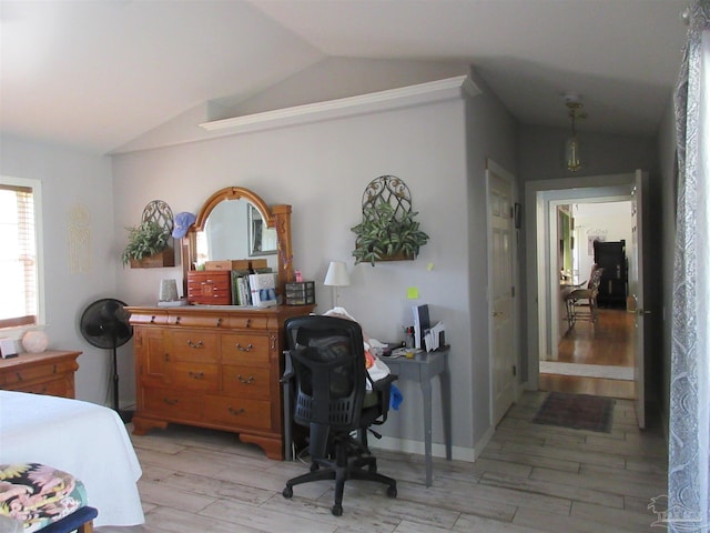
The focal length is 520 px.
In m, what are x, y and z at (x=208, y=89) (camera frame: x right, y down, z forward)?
(-1.13, -1.36, 4.02)

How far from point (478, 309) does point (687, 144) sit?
2.09 metres

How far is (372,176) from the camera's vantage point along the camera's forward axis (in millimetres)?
3723

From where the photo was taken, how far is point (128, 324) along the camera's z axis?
4531 mm

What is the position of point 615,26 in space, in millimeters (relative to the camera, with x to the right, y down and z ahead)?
(1219, -1125, 2455)

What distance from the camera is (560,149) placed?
193 inches

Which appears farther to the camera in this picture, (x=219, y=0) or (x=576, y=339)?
(x=576, y=339)

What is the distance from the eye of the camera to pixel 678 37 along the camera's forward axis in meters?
2.45

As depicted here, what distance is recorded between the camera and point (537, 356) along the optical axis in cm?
516

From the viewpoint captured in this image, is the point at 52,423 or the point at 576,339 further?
the point at 576,339

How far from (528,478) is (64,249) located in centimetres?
394

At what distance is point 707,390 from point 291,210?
295 centimetres

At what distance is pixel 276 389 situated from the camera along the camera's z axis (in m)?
3.59

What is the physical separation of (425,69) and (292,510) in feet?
9.49

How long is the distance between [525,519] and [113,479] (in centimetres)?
203

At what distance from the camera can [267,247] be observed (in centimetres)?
406

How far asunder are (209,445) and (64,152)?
8.84ft

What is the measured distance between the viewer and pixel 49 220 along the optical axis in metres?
4.25

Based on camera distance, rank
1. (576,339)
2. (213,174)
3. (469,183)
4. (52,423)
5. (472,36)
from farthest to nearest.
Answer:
(576,339) → (213,174) → (469,183) → (472,36) → (52,423)

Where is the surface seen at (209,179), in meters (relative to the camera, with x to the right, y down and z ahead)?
(-1.21, -0.72, 4.34)

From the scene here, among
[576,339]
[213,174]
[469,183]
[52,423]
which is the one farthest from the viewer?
[576,339]

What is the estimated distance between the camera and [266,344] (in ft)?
11.8

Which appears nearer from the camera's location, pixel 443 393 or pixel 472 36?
pixel 472 36
